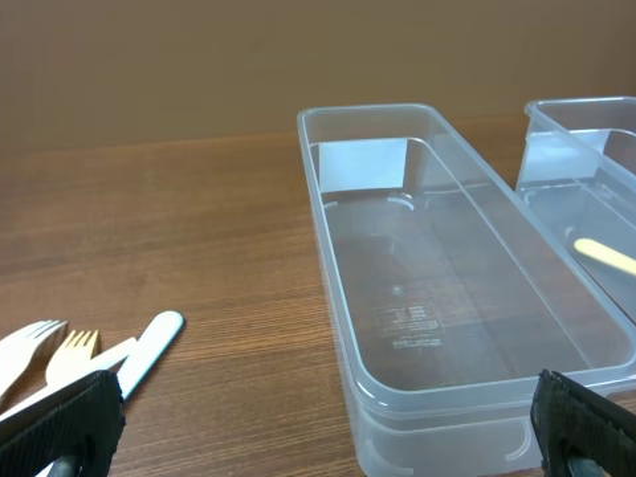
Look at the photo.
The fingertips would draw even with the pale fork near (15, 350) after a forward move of 6.0in.
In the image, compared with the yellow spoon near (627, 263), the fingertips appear lower.
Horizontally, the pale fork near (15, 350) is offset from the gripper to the left.
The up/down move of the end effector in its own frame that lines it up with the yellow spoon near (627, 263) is 3.4in down.
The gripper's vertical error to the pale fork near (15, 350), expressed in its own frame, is 4.8in down.
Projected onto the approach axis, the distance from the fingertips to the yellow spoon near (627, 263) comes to 8.4in.
